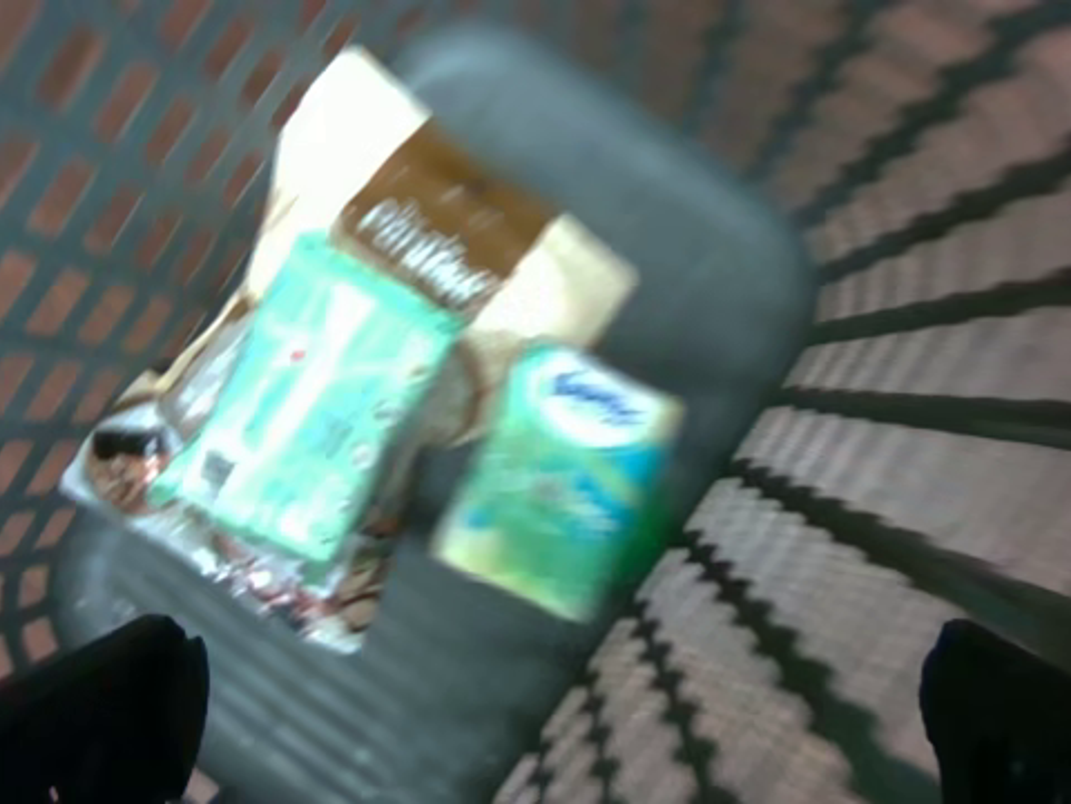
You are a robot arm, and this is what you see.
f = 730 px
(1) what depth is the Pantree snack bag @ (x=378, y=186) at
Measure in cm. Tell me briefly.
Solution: About 29.4 cm.
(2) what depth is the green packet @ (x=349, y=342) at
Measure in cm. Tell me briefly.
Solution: About 28.5 cm.
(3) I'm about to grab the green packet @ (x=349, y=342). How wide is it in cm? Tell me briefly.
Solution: About 6.9 cm.
